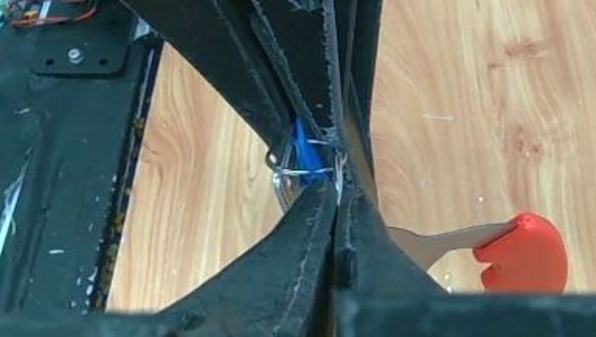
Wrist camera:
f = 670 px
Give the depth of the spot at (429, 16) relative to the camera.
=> The depth is 52.9 centimetres.
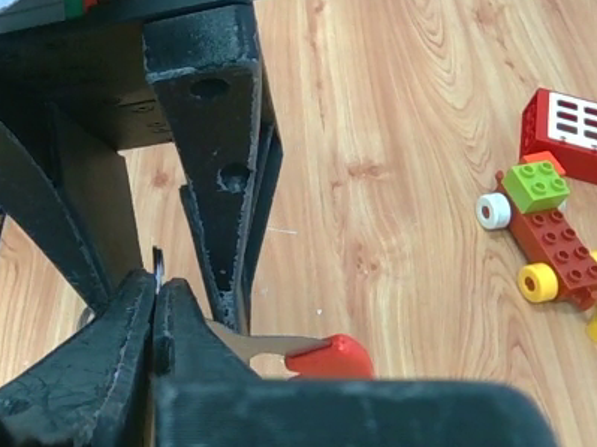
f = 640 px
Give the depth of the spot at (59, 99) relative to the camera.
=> The depth is 15.3 centimetres.
